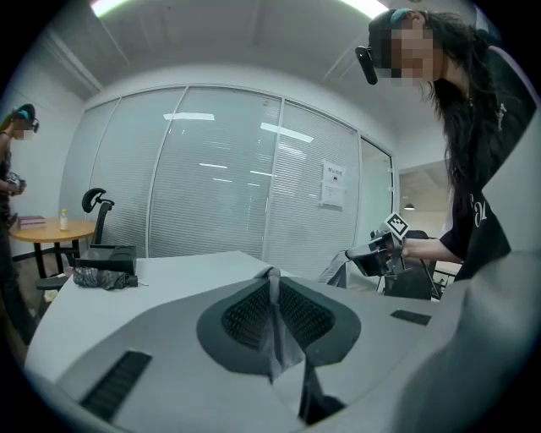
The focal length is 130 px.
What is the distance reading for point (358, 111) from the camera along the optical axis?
142.3cm

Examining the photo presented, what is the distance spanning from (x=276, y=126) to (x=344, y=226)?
4.300 feet

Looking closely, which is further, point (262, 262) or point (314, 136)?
point (314, 136)

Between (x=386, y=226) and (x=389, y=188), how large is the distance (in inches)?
82.36

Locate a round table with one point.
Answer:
(51,228)

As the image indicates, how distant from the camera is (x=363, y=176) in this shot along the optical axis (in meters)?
1.425

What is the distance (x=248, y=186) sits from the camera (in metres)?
1.101

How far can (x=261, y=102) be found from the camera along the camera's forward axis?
110.0 cm

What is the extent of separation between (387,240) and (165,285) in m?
0.744

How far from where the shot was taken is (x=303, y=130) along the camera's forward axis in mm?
1207

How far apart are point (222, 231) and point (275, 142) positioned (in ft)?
3.193

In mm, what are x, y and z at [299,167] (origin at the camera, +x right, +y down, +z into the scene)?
(282, -470, 1204)

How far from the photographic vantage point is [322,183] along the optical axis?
4.143 feet

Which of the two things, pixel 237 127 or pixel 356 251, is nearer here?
pixel 356 251

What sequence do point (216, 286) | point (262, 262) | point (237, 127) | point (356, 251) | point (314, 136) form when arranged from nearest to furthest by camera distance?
point (356, 251) → point (216, 286) → point (262, 262) → point (237, 127) → point (314, 136)

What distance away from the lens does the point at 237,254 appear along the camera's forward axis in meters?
0.916

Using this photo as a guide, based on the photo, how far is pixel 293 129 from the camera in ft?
3.881

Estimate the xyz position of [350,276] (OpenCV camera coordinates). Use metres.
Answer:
(1.091, 0.841, 1.497)
